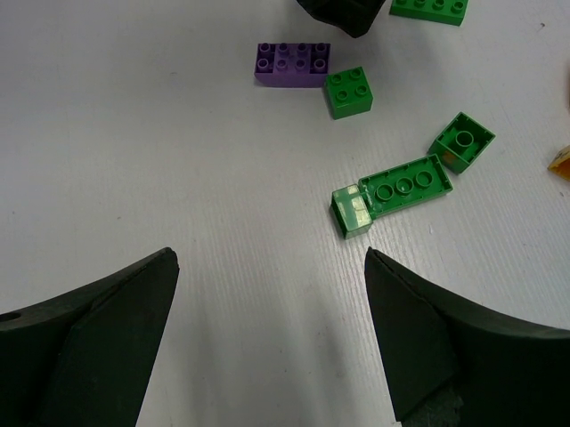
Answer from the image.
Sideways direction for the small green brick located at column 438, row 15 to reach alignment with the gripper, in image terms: left.
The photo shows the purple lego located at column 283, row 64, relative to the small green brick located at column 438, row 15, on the left.
